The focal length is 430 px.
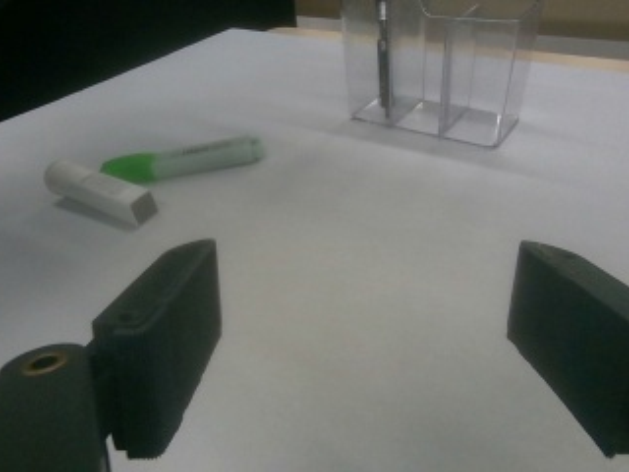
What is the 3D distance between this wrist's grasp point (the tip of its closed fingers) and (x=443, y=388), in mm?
91

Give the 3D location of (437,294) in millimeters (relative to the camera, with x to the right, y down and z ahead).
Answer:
(61, 29, 209)

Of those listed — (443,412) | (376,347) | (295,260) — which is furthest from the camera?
(295,260)

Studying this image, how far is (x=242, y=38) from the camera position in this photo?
1.915 ft

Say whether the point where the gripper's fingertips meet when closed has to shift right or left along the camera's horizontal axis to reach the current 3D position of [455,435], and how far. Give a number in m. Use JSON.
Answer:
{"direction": "right", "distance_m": 0.041}

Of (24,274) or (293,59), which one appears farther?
(293,59)

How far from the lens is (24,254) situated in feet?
0.89

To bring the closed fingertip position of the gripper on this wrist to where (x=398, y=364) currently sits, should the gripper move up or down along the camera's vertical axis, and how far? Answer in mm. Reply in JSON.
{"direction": "down", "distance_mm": 49}

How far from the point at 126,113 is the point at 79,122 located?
4.6 cm

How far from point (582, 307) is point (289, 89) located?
0.40m

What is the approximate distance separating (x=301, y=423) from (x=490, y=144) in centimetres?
23.4

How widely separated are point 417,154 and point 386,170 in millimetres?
30

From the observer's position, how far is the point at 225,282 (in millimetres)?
233

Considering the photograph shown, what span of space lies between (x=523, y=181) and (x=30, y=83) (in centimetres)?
69.7

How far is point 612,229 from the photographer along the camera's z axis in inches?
9.00

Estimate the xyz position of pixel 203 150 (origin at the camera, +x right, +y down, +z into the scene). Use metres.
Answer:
(-0.083, -0.064, 0.322)

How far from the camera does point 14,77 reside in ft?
2.05

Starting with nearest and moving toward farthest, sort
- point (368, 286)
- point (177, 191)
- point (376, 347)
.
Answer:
point (376, 347) → point (368, 286) → point (177, 191)

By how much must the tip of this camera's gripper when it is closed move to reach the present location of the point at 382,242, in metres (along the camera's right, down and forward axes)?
(0.027, -0.003, 0.130)

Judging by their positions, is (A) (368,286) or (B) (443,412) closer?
(B) (443,412)

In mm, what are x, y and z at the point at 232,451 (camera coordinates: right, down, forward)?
(-31, 82, 163)

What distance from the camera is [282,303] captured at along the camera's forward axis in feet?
0.71

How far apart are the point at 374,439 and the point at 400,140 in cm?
23.0

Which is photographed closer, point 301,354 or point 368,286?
point 301,354

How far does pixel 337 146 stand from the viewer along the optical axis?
1.089ft

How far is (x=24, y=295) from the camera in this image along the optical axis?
0.24 meters

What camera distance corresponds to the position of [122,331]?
2.55 inches
